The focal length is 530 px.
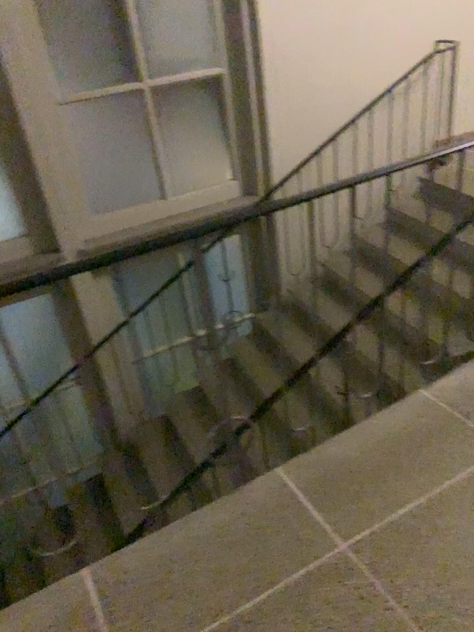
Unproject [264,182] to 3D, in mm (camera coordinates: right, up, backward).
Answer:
(229, 1022, -4262)

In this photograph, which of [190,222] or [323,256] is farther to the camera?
[323,256]

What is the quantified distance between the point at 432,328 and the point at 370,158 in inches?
75.3

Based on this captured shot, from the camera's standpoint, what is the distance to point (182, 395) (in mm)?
4270

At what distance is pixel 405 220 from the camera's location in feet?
13.4

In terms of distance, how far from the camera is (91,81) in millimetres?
3617

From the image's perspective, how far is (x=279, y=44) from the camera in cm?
386

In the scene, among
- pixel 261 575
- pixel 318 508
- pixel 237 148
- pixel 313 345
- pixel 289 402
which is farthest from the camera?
pixel 237 148

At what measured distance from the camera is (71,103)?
3.60 metres

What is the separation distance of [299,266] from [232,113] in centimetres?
137

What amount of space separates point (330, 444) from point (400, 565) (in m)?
0.50

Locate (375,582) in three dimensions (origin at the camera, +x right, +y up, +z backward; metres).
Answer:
(0.37, -0.73, -1.42)

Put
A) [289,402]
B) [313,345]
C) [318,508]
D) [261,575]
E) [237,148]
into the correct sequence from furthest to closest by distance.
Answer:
1. [237,148]
2. [313,345]
3. [289,402]
4. [318,508]
5. [261,575]

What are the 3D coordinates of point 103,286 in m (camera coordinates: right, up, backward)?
(-1.05, 0.18, -4.19)

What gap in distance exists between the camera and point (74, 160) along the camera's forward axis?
12.2 ft

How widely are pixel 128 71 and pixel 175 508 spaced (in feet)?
10.1

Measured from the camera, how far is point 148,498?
3814 mm

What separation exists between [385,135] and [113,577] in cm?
415

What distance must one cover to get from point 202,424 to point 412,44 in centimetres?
353

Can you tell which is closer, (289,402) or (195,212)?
(289,402)

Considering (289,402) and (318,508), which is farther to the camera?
(289,402)

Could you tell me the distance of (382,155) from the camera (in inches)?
182

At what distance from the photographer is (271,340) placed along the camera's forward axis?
415 centimetres
